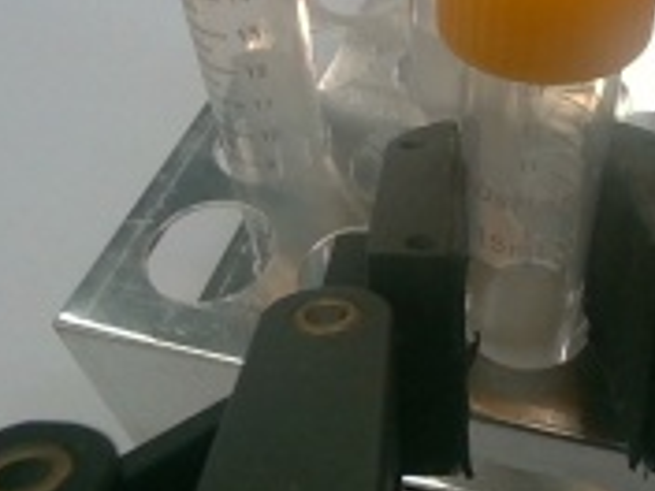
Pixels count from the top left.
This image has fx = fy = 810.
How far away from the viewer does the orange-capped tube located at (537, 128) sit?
7.0 centimeters
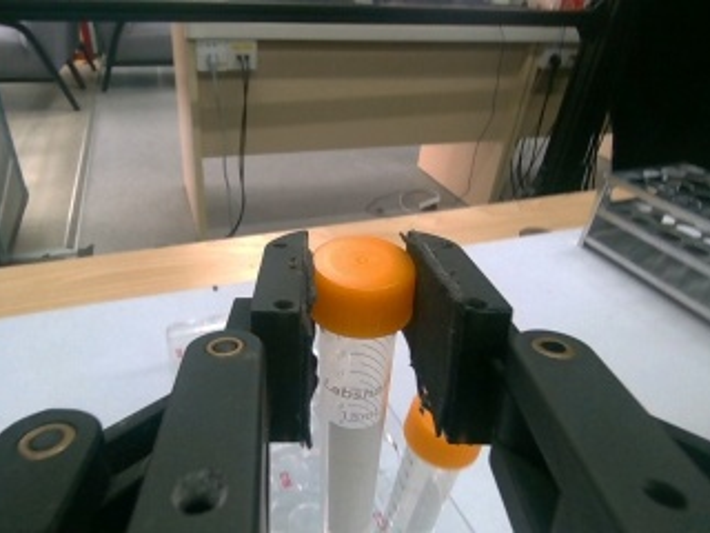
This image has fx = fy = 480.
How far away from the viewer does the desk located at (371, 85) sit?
154.1 centimeters
